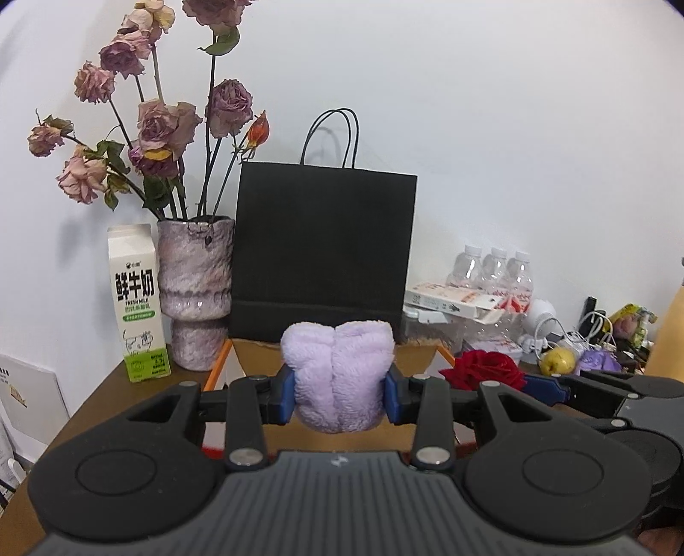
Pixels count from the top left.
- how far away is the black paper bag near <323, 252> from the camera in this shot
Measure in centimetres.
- 44.5 centimeters
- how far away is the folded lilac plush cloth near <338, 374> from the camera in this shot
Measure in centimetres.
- 12.3 centimeters
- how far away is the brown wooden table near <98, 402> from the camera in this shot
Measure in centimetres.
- 33.4 centimeters
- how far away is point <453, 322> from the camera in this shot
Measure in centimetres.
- 48.2 centimeters
